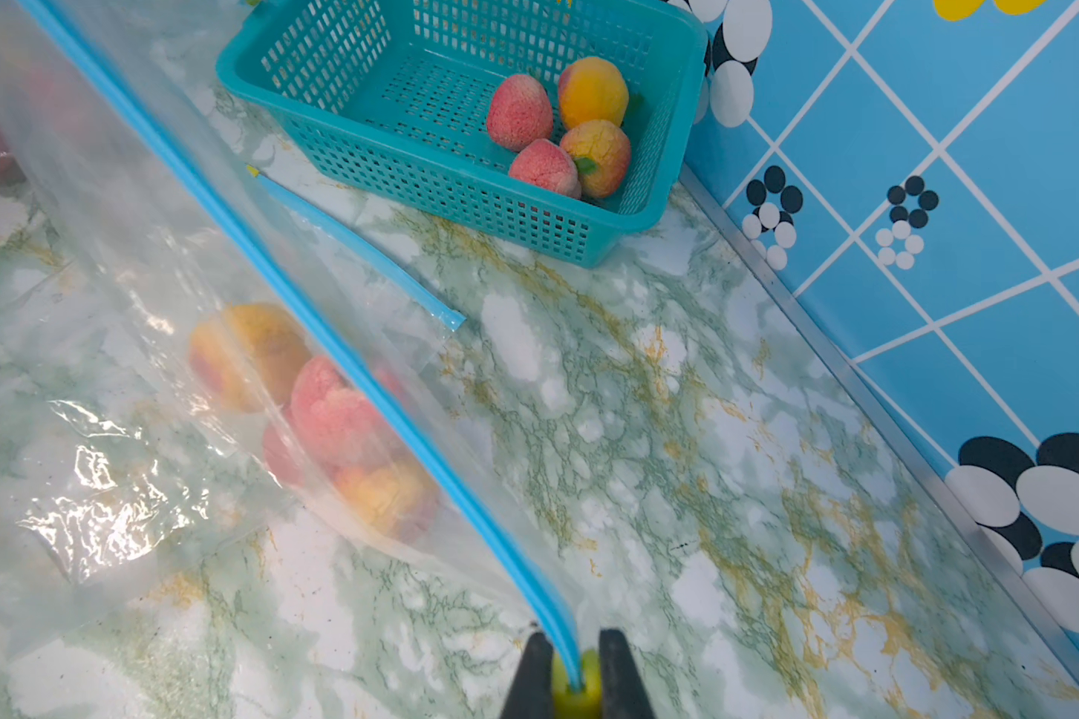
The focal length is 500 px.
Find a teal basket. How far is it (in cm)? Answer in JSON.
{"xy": [383, 41], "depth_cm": 52.3}
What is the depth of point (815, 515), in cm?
41.2
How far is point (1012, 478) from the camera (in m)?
0.398
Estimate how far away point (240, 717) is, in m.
0.302
